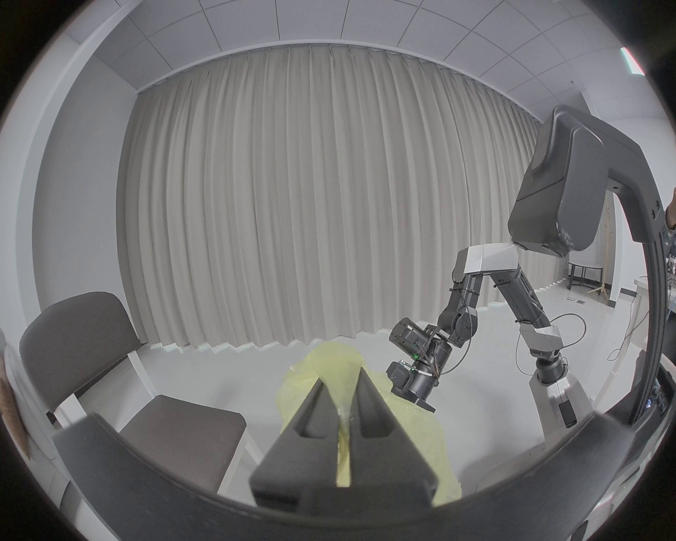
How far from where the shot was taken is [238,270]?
1316mm

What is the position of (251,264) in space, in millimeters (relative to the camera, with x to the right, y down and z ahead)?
(-666, -43, 1322)

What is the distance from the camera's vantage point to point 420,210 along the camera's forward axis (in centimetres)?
134.7

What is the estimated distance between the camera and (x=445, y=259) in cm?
143.6

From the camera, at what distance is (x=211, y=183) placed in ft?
3.802

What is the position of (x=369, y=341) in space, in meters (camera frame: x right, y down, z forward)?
(0.264, 0.584, 1.422)

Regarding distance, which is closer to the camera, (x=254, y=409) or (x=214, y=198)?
(x=254, y=409)

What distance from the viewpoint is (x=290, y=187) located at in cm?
123.2

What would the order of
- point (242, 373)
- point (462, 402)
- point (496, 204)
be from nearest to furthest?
point (462, 402) < point (242, 373) < point (496, 204)

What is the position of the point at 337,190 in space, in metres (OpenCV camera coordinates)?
(0.002, -0.589, 1.276)

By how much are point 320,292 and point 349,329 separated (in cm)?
40.6

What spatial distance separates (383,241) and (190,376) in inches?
71.68

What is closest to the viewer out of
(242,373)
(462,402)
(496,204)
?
(462,402)

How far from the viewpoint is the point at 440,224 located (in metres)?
1.362

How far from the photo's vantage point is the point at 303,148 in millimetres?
1199

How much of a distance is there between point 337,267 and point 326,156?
0.852 meters

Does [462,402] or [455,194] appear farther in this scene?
[455,194]

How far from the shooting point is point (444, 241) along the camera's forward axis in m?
1.400

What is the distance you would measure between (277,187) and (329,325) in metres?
1.154

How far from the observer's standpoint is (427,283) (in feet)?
4.855

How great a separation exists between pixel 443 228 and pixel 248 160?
1678mm

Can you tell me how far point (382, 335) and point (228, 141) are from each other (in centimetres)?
206.4

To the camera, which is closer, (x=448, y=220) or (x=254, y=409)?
(x=254, y=409)
